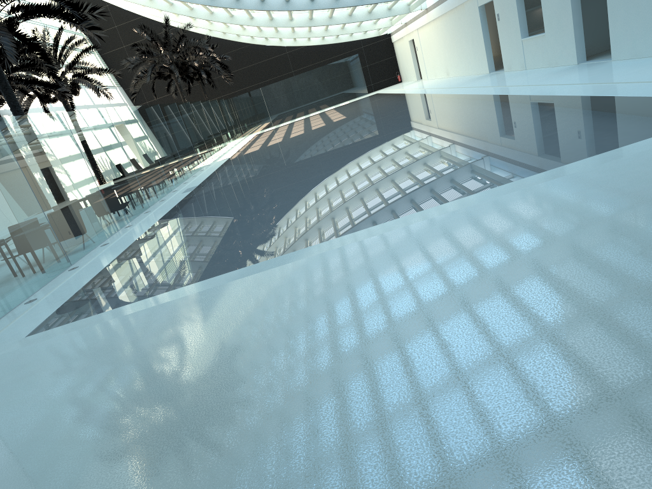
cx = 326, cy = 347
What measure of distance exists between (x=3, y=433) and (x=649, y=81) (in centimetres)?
1003

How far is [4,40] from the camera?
10507 millimetres

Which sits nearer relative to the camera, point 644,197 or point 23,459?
point 23,459

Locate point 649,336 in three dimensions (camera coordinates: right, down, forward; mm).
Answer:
(1522, -53, 2609)

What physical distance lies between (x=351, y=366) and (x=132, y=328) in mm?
2925

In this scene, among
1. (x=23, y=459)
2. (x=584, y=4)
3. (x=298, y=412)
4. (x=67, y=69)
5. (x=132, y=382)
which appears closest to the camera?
(x=298, y=412)

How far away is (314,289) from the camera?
4735 mm

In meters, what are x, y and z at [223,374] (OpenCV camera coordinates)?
(-0.69, 0.18, 3.74)

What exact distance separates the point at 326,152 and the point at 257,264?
916 cm

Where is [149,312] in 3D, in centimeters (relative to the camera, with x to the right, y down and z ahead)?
(-181, -37, 571)

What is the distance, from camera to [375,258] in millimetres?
4972

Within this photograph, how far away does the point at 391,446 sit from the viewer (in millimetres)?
2471

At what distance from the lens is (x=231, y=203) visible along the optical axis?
1141cm

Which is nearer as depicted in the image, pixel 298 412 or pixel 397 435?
pixel 397 435

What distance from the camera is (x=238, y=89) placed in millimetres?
39574

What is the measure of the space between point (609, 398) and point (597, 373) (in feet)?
0.68

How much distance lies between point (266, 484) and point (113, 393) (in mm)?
2028

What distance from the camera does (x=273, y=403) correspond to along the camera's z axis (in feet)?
10.4

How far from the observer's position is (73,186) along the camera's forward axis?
36.8ft

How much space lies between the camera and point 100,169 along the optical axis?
12817 millimetres

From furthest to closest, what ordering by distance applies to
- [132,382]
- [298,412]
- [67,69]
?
[67,69] > [132,382] > [298,412]

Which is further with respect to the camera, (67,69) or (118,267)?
(67,69)

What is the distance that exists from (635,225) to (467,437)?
2.46 metres
